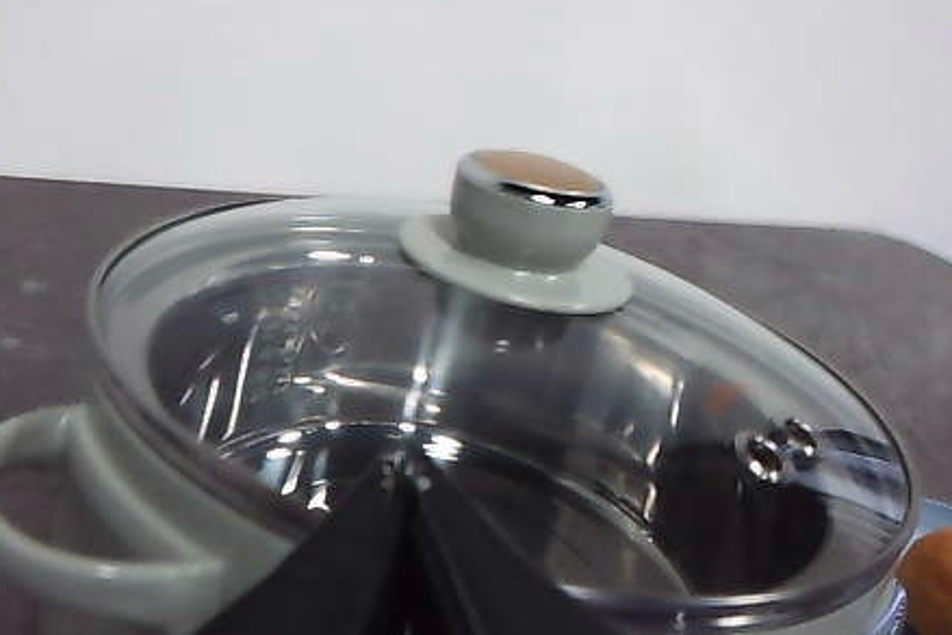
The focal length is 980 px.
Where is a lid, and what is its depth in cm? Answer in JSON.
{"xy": [695, 477], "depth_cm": 32.1}
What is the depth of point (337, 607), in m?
0.090
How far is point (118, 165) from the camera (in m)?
0.763
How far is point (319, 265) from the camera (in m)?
0.350
